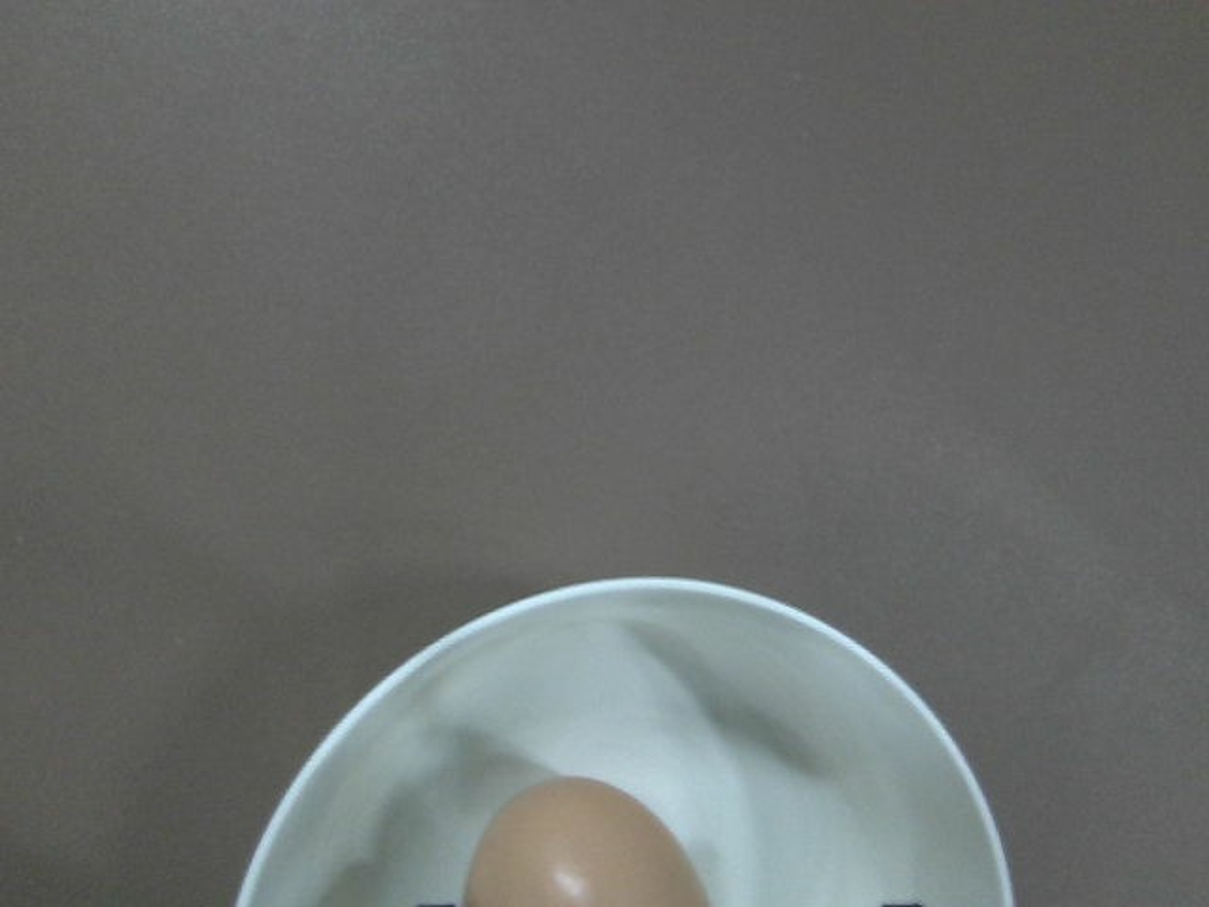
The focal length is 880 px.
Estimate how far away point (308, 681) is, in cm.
16.6
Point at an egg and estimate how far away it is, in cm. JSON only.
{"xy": [573, 841], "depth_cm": 14.2}
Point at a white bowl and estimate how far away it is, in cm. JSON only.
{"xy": [803, 775], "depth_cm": 16.9}
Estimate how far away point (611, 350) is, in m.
0.18
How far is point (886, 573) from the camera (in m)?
0.19
